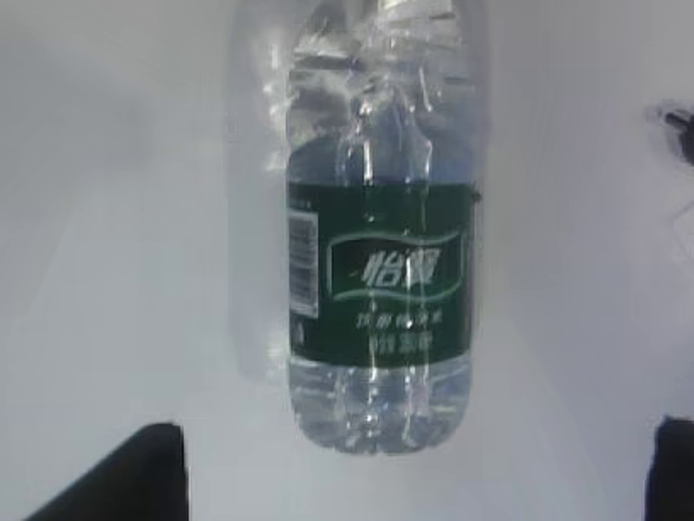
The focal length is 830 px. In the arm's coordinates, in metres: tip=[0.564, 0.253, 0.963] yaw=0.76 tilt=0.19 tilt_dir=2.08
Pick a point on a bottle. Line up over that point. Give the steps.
Bottle: pixel (385, 77)
Going straight down, the gripper lands at: (391, 291)
Error right in the picture ≈ -0.001 m
Error up in the picture ≈ 0.062 m
Picture right, in the arm's axes = (cos(yaw), sin(yaw)) = (cos(0.76), sin(0.76)) = (0.725, 0.689)
Picture up, in the arm's axes = (-sin(yaw), cos(yaw)) = (-0.689, 0.725)
Move = error right × picture right + error up × picture up = -0.001 × (0.725, 0.689) + 0.062 × (-0.689, 0.725) = (-0.043, 0.044) m
Target = tip + move = (0.564, 0.253) + (-0.043, 0.044) = (0.521, 0.297) m
Length of the move = √((-0.043)² + 0.044²) = 0.062 m
Lined up before the move (within 0.02 m)? 0.062 ≥ 0.02, so no
